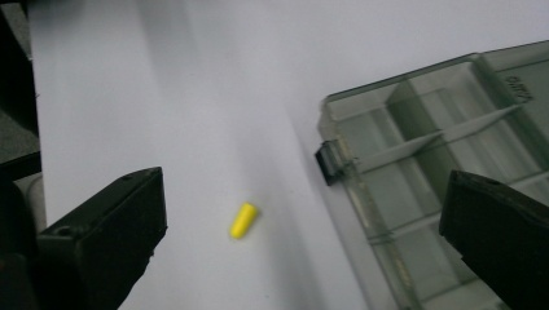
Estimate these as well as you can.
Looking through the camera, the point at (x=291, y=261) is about eight inches away.
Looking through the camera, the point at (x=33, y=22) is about ten inches away.
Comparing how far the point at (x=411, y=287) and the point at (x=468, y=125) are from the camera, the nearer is the point at (x=411, y=287).
